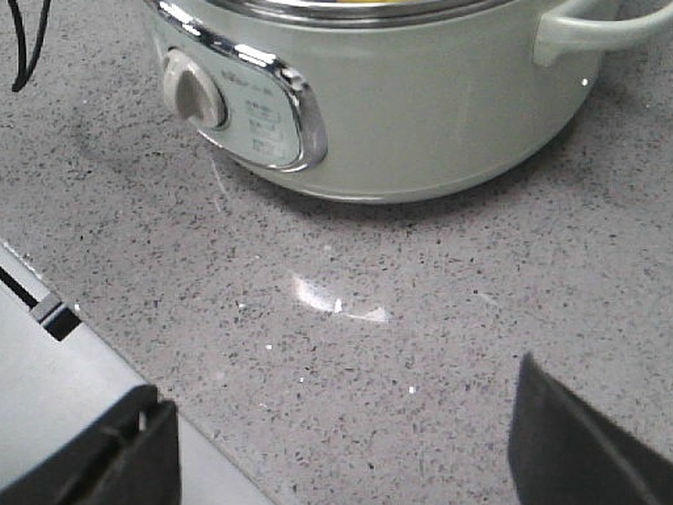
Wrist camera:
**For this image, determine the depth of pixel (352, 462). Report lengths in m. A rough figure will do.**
About 0.29m.

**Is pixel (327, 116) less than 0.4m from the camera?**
Yes.

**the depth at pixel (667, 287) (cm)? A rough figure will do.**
32cm.

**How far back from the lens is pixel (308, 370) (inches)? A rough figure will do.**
Maybe 12in.

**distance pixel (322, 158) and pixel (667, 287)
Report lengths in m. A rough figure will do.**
It's about 0.18m.

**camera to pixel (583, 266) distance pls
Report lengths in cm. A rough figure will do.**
Approximately 33cm.

